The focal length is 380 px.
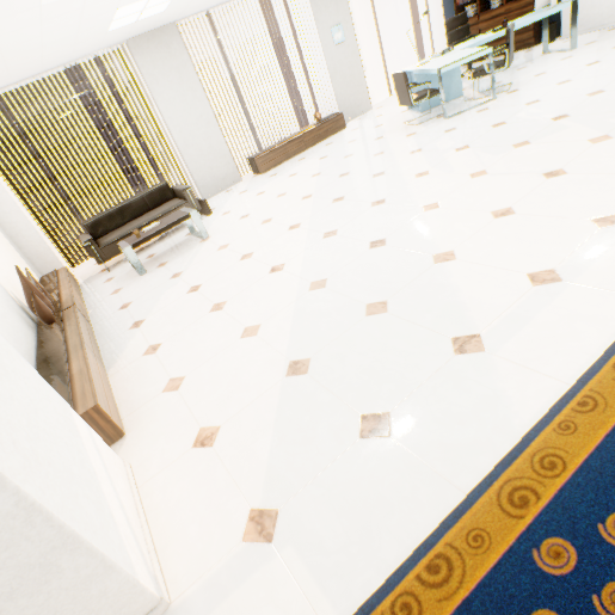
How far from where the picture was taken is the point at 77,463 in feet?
5.38

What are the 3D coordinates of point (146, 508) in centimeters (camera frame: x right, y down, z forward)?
(-91, 112, 205)

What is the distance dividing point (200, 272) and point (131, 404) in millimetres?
2188

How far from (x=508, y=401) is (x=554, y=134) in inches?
152

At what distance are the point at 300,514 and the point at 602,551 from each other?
1108 mm

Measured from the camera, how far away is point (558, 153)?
4.01m

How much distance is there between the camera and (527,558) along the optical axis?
137cm

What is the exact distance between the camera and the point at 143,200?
6775mm

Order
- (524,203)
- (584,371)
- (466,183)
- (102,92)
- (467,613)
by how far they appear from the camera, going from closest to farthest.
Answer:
(467,613) → (584,371) → (524,203) → (466,183) → (102,92)

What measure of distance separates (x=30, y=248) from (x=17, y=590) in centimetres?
651

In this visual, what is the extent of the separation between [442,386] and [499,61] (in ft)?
22.5

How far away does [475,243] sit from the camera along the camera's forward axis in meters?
3.17

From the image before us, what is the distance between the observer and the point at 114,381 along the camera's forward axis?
3.28 metres

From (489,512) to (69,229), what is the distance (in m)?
64.8

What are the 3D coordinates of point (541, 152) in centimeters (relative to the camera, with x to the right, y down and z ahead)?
(239, -159, 417)

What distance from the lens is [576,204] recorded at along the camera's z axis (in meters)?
3.14

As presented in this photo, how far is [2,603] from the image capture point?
46.6 inches

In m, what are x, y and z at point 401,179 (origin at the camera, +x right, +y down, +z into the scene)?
(1.16, -1.60, 4.95)

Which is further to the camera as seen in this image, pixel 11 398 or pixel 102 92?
pixel 102 92

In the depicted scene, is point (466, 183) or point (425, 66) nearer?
point (466, 183)

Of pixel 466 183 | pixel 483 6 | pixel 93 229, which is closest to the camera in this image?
pixel 466 183

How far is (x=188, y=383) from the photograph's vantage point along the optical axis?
2880 millimetres

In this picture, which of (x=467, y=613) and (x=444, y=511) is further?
(x=444, y=511)
